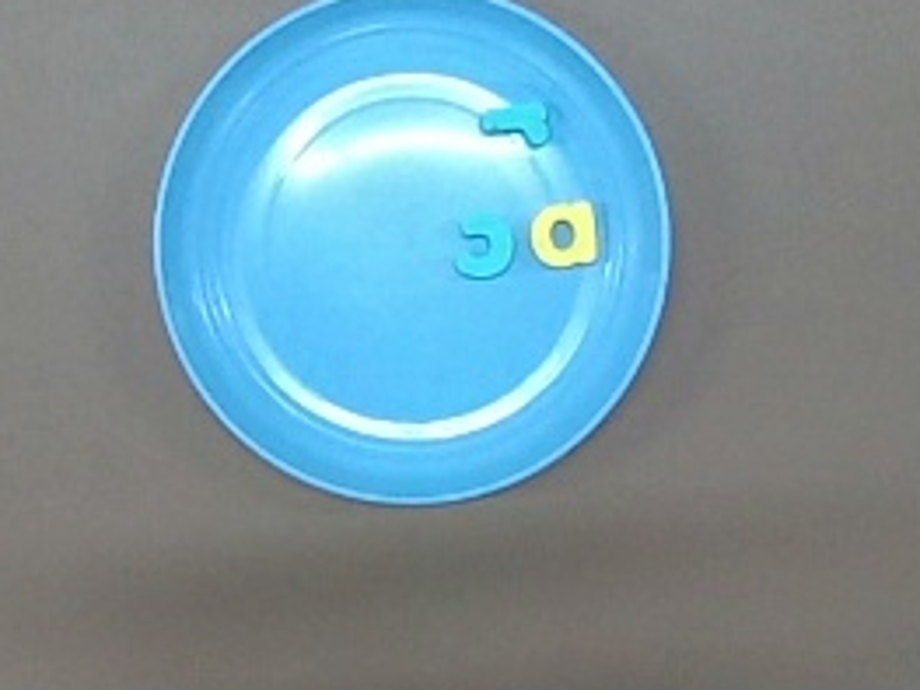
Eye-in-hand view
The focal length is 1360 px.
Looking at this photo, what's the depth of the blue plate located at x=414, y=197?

About 53.5 cm from the camera.

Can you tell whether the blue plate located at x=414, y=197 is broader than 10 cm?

Yes

